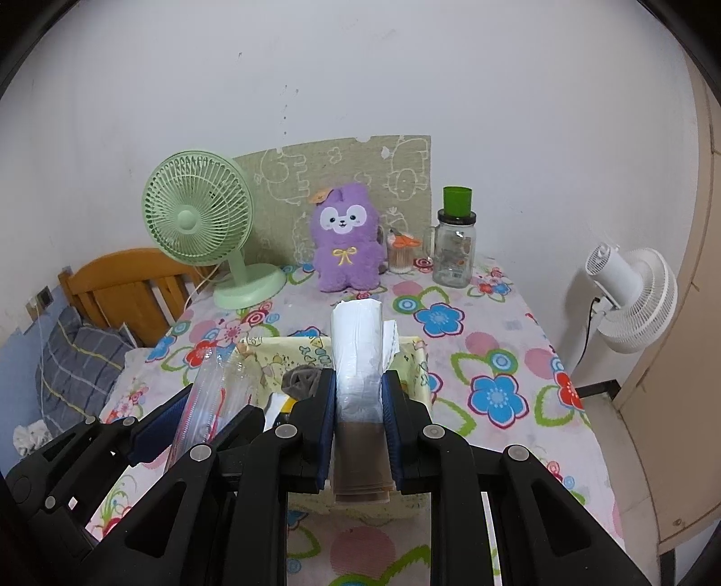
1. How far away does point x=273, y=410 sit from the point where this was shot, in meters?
approx. 0.309 m
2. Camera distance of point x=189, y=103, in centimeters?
approx. 42.6 cm
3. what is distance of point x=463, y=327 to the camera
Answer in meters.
approx. 0.418 m
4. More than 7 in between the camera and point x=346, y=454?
nope
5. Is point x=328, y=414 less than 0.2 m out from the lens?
yep
